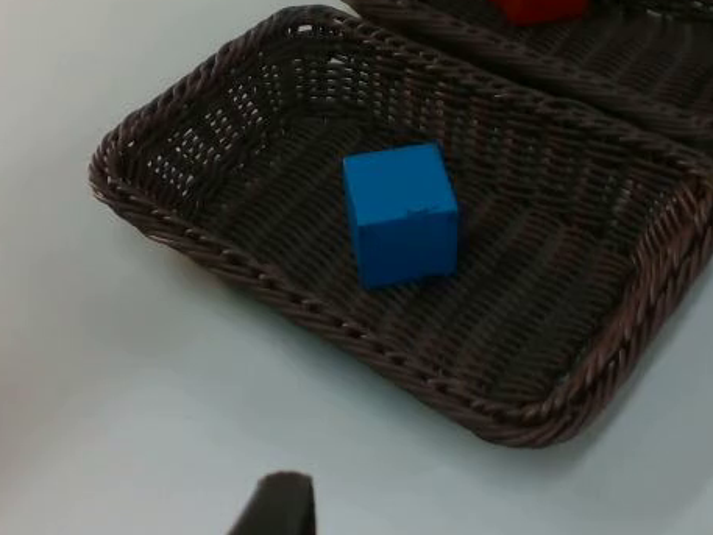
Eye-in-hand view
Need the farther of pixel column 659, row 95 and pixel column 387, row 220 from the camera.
pixel column 659, row 95
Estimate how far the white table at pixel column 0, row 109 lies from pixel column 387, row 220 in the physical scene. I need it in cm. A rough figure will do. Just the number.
31
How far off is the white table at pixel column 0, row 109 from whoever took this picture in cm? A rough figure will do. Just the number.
63
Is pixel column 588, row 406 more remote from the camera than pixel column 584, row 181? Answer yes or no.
No.
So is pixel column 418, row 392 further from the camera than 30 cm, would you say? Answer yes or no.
Yes.
